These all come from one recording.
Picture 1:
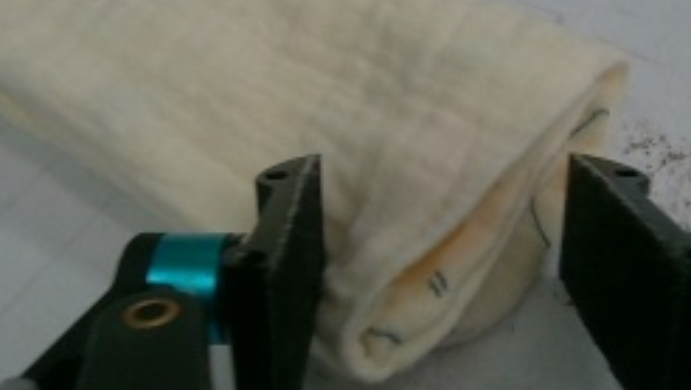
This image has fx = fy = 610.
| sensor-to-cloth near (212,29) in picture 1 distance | 11.5 cm |
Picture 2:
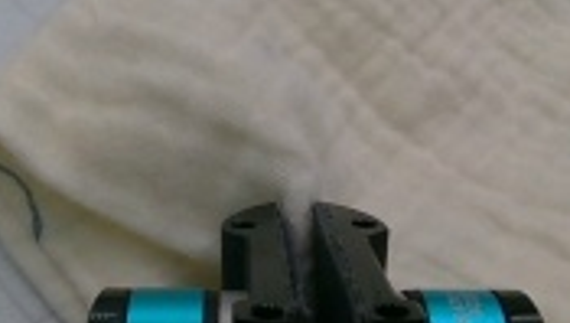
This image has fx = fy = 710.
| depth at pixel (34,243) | 10.1 cm |
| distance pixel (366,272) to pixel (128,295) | 2.9 cm |
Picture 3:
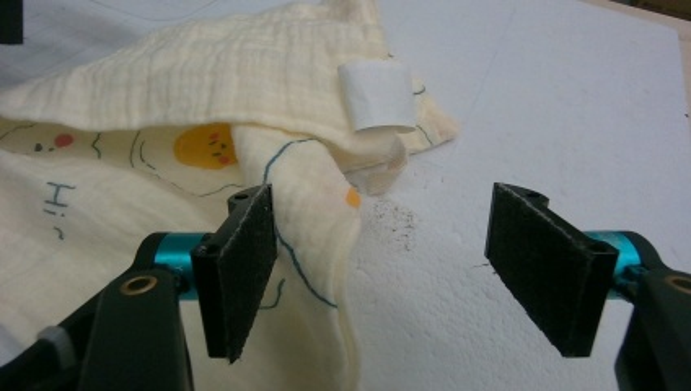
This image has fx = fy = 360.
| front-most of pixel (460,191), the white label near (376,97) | the white label near (376,97) |
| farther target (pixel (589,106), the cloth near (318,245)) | pixel (589,106) |
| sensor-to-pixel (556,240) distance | 7.2 cm |
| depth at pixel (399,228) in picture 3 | 15.7 cm |
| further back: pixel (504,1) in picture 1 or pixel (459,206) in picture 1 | pixel (504,1) in picture 1 |
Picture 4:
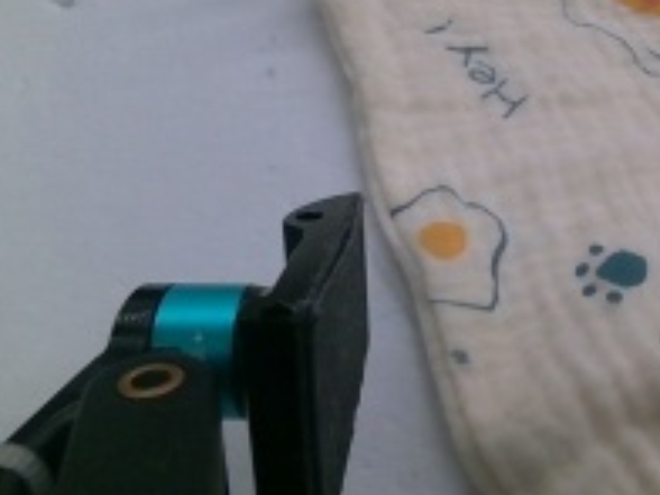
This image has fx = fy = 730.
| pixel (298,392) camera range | 7.4 cm |
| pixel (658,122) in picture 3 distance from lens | 21.2 cm |
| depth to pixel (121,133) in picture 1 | 10.4 cm |
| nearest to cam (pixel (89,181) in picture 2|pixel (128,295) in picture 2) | pixel (128,295) in picture 2 |
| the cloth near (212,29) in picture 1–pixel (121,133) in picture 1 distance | 2.7 cm |
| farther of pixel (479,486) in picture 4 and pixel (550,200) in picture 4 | pixel (550,200) in picture 4 |
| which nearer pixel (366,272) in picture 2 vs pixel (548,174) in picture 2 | pixel (366,272) in picture 2 |
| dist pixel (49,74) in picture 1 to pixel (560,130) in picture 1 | 9.6 cm |
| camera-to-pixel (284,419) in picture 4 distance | 7.5 cm |
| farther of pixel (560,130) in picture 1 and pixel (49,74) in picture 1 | pixel (49,74) in picture 1 |
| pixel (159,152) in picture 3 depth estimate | 15.1 cm |
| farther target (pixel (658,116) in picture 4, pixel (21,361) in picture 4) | pixel (658,116) in picture 4 |
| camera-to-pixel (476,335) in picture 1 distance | 10.4 cm |
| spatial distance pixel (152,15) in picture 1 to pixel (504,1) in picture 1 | 7.9 cm |
